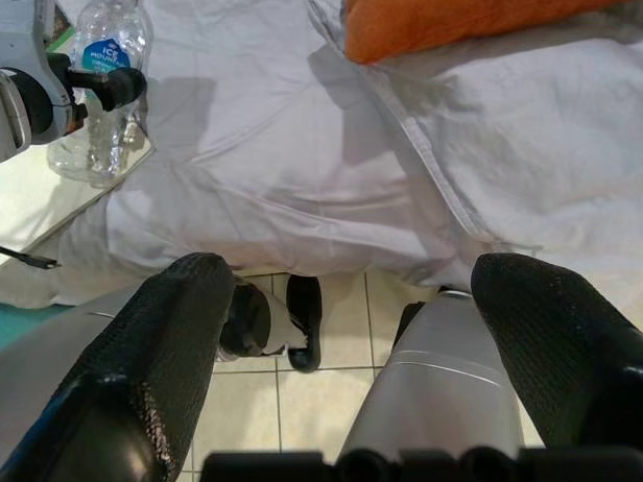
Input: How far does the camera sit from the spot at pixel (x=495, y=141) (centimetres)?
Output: About 26.3 centimetres from the camera.
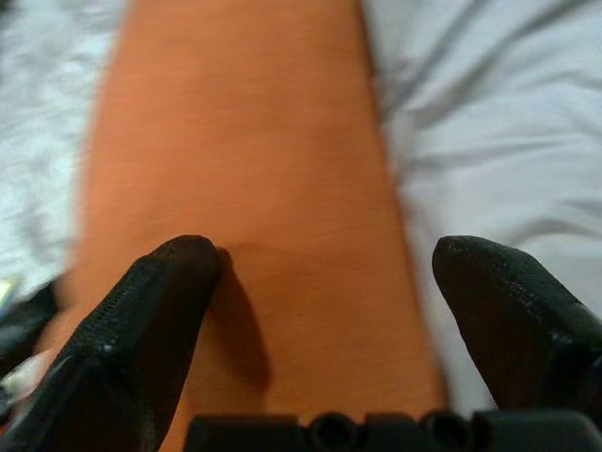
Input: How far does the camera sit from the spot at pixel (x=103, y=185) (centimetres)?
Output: About 12.0 centimetres from the camera.
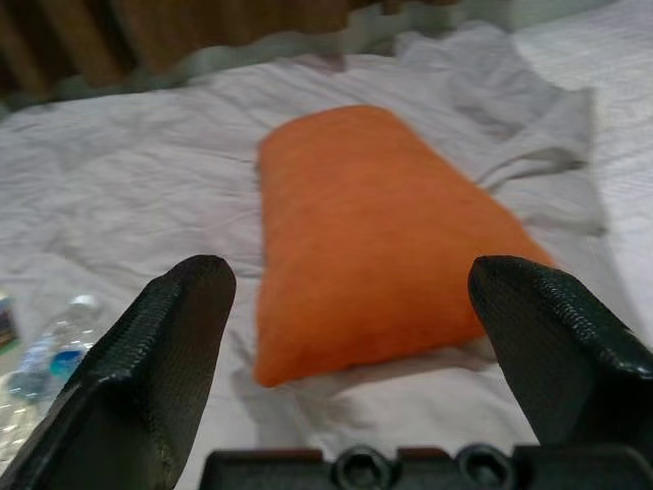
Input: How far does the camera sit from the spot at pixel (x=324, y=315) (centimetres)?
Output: About 29.2 centimetres from the camera.
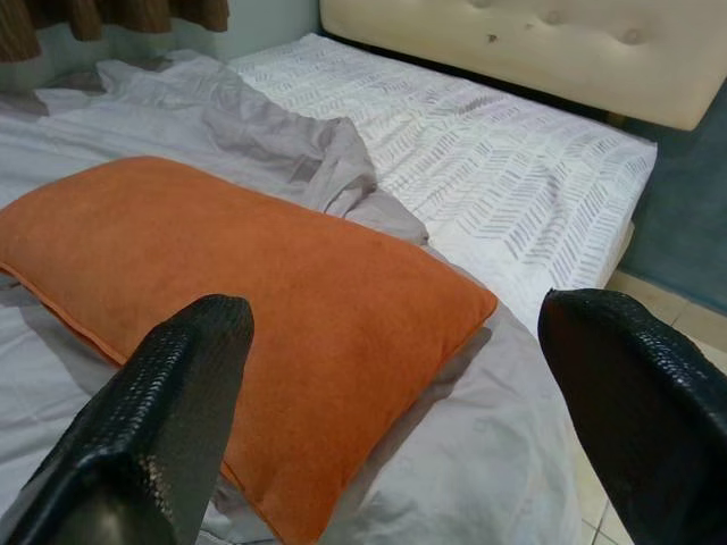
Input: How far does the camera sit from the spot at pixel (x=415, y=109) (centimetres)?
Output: About 97.1 centimetres from the camera.
